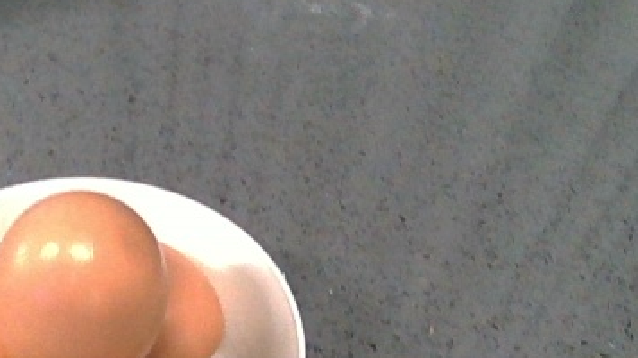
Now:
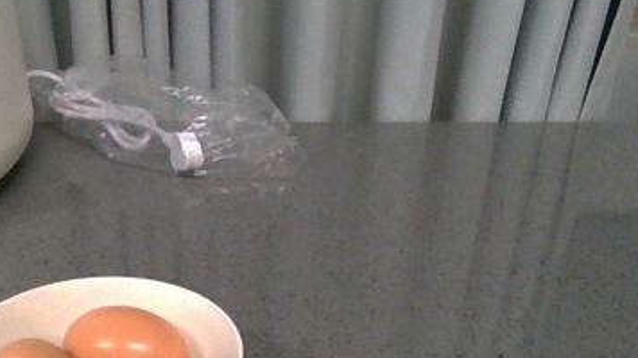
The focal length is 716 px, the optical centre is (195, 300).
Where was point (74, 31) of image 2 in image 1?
out of view
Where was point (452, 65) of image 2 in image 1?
out of view
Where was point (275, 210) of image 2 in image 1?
[378, 54]
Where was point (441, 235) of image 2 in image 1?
[603, 133]
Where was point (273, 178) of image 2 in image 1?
out of view
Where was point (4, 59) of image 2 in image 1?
out of view
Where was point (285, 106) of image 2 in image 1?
out of view
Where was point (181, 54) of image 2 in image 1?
out of view
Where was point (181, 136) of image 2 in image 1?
out of view
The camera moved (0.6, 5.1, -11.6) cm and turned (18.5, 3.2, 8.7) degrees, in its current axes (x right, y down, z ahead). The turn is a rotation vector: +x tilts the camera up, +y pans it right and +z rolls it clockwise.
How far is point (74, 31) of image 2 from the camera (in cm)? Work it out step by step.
In image 1: out of view, so can't triangulate
Depth by eye ≈ 66.4 cm
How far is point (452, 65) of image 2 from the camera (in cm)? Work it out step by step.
In image 1: out of view, so can't triangulate
Depth by eye ≈ 71.1 cm
